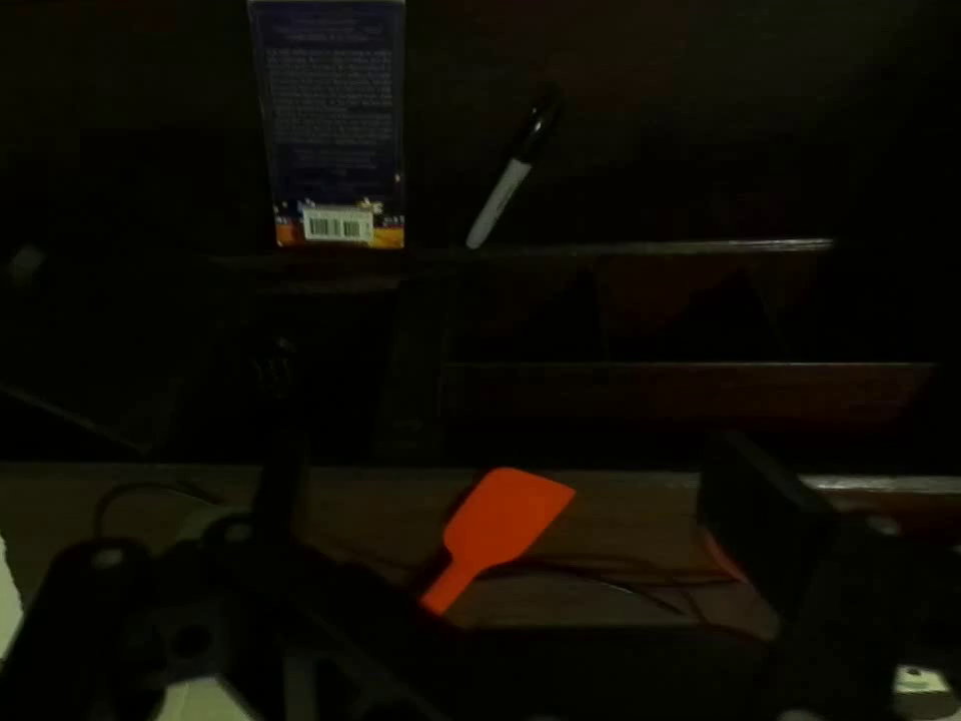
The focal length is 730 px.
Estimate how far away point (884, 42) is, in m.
0.495
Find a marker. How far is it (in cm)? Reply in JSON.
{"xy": [544, 113], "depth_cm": 54.7}
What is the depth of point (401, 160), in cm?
56.0
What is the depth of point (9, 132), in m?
0.613
